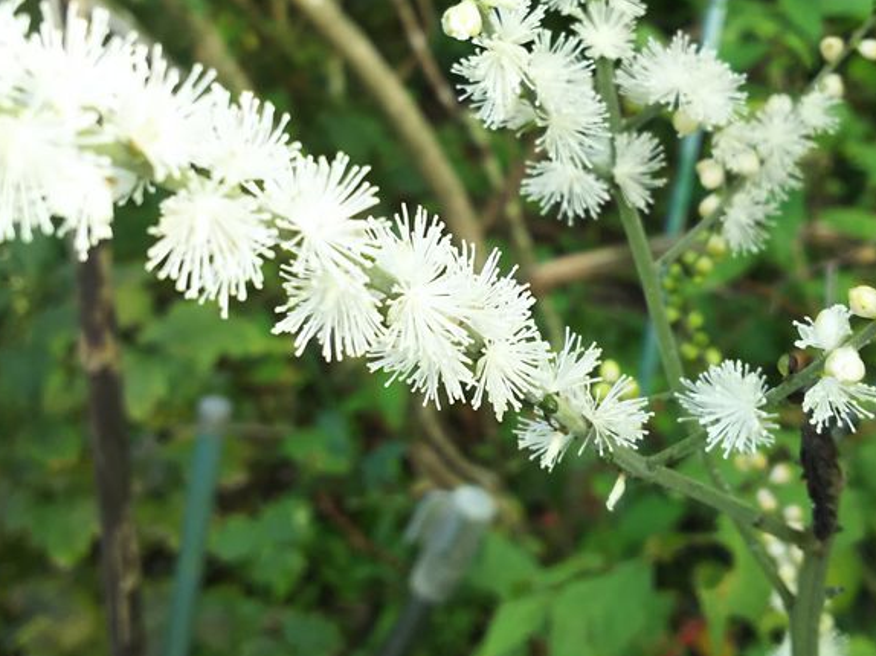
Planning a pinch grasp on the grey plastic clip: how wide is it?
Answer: Close to 0.023 metres.
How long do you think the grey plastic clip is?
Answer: That's around 0.040 metres.
